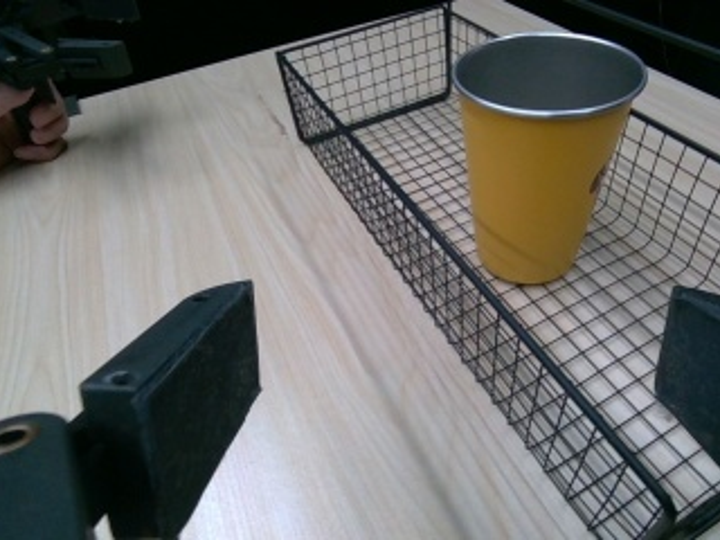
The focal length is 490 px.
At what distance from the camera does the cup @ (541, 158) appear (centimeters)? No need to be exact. 21
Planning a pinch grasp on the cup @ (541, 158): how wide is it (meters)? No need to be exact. 0.07
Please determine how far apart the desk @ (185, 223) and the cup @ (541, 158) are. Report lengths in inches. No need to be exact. 10
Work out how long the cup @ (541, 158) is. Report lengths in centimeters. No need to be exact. 12
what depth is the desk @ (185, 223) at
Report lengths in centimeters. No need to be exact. 35
